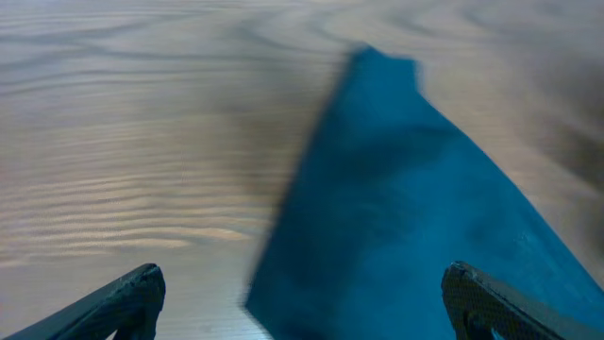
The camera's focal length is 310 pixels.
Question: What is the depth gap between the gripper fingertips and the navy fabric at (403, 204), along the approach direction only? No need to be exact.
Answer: 20 cm

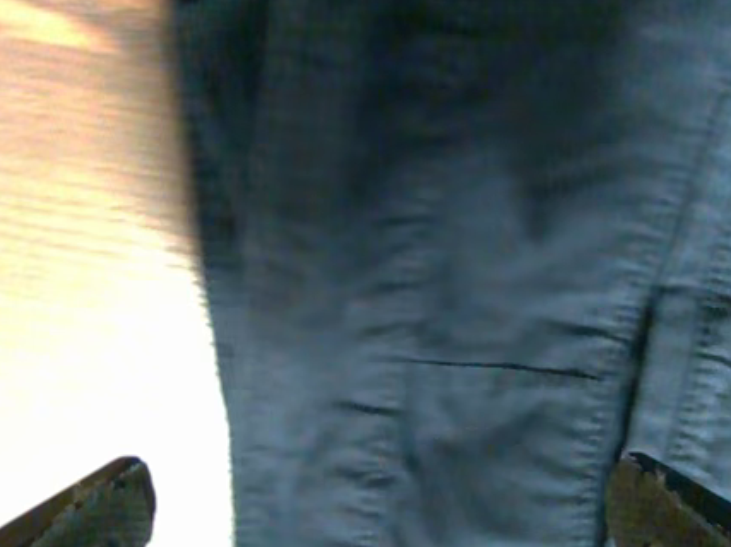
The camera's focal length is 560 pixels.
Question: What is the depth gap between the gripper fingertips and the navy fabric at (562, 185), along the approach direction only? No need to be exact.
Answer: 8 cm

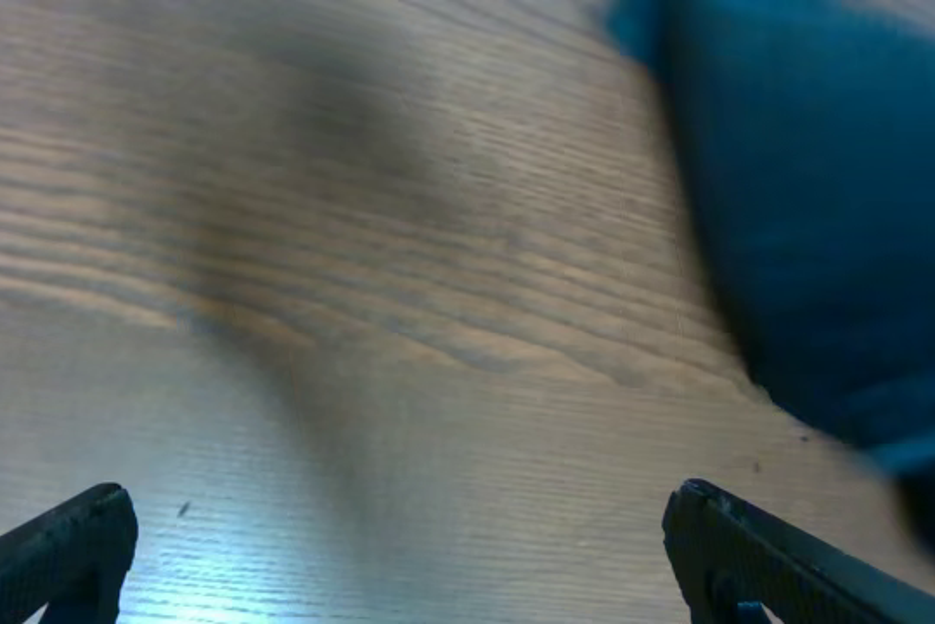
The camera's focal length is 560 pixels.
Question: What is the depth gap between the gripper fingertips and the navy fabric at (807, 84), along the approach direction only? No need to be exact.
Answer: 32 cm

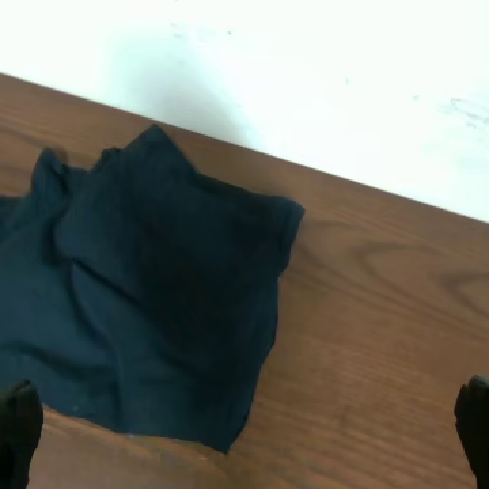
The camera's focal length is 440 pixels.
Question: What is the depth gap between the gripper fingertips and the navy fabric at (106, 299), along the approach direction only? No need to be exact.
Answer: 25 cm

